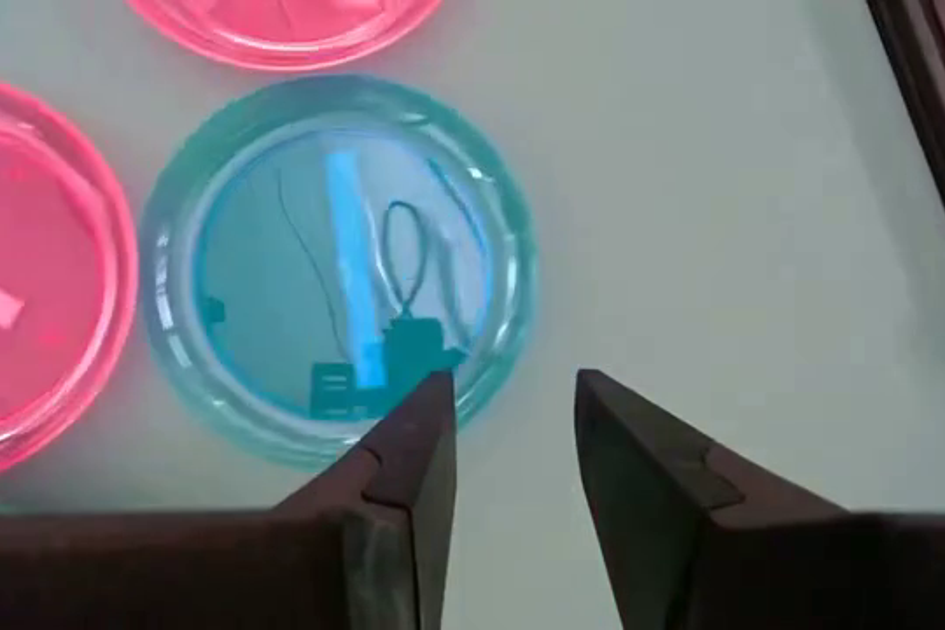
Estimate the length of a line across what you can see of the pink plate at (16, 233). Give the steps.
Real size ≈ 15.1 cm
Edge pixels: (17, 93), (17, 461)
Apparent size = 461 - 93 = 368 px
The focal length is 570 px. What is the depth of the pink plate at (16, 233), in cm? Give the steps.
Depth = focal length · real size / apparent size = 570 · 15.1 / 368 = 23.4 cm
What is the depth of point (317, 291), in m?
0.237
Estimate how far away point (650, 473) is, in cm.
7.2
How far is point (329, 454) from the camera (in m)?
0.229
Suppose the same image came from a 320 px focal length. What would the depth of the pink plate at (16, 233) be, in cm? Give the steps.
Depth = focal length · real size / apparent size = 320 · 15.1 / 368 = 13.1 cm
